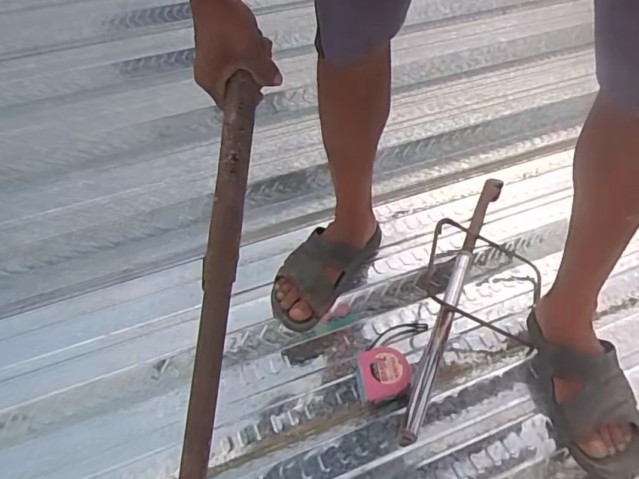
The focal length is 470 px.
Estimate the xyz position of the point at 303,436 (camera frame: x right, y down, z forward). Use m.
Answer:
(-0.024, 0.293, 0.701)

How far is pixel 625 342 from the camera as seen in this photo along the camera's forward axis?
0.745 meters

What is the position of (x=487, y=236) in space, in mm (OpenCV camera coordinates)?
(322, -6, 904)

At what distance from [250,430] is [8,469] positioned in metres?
0.364

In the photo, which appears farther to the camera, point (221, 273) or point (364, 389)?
point (364, 389)

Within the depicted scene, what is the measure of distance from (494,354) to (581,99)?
2.585 ft

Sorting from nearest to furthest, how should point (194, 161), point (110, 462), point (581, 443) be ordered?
point (581, 443) < point (110, 462) < point (194, 161)

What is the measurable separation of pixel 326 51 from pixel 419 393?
0.476 m

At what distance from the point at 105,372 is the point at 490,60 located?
52.13 inches

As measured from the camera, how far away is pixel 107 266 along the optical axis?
91.6 cm

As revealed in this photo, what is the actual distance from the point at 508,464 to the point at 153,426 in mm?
522

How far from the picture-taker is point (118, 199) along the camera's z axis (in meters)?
1.007

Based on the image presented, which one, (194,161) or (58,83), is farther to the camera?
(58,83)

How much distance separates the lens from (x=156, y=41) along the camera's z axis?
150.6 centimetres

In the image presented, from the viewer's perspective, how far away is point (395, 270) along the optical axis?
85.3 centimetres

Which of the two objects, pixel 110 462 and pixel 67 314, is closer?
pixel 110 462

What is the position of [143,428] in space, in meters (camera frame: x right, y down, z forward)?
(-0.273, 0.293, 0.731)

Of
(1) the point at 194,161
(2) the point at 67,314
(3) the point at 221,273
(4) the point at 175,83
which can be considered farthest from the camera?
(4) the point at 175,83

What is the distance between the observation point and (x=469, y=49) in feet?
4.659

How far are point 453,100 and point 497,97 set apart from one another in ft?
0.360

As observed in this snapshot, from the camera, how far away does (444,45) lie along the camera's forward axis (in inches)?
55.62

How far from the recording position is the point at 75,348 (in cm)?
79.0

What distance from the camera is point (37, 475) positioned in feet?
2.283
